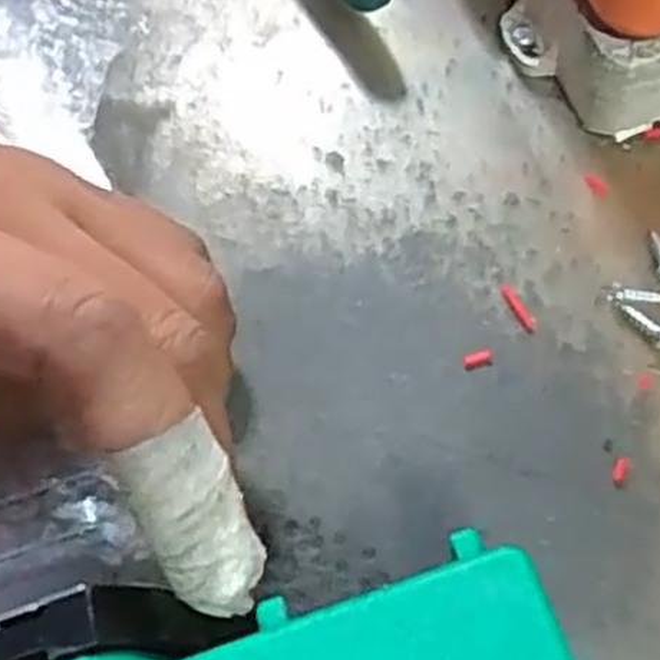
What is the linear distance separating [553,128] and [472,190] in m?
0.03

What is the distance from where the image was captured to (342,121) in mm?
261

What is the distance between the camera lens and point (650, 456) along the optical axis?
0.709 ft

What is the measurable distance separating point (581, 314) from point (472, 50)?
0.09 metres

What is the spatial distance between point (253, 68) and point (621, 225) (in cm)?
11.2

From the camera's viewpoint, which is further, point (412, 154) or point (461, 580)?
point (412, 154)

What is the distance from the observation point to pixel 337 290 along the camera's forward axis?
239 mm

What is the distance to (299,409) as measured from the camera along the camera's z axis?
225 mm

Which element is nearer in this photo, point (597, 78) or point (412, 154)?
point (597, 78)

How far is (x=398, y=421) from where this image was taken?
22.3 centimetres

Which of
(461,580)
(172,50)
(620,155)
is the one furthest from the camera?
(172,50)

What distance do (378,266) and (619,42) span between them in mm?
80

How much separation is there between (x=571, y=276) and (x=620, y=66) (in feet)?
0.17

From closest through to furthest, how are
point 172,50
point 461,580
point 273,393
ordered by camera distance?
point 461,580 < point 273,393 < point 172,50

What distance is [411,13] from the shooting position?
278 mm

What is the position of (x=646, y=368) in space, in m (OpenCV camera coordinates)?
(0.074, 0.008, 0.224)

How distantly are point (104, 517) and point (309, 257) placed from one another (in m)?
0.08

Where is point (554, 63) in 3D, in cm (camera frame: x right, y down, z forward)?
(6.2, -7.3, 25.7)

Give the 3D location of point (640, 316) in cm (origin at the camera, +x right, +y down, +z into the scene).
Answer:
(7.4, -0.4, 22.8)

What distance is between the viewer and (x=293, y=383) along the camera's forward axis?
22.8cm

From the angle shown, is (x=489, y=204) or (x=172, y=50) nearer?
(x=489, y=204)

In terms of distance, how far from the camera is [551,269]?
0.24m

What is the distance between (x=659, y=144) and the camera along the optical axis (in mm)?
252
